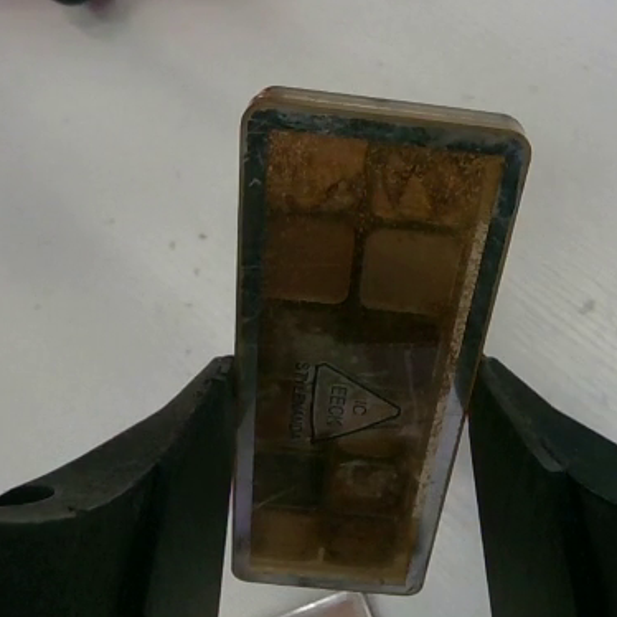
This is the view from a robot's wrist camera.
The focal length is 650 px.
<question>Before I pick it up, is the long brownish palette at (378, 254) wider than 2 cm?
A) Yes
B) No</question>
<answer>A) Yes</answer>
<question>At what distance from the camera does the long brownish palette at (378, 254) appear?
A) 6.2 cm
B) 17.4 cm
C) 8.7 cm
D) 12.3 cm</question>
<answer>D) 12.3 cm</answer>
